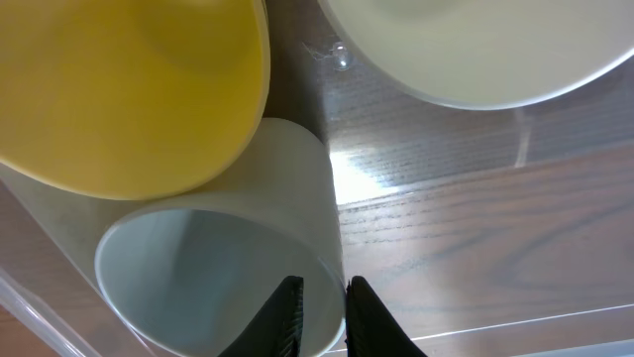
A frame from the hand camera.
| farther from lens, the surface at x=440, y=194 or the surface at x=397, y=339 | The surface at x=440, y=194 |
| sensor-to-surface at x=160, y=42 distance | 135 millimeters |
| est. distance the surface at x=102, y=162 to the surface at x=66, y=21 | 53 millimeters |
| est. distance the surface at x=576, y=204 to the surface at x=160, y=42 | 240 millimeters |
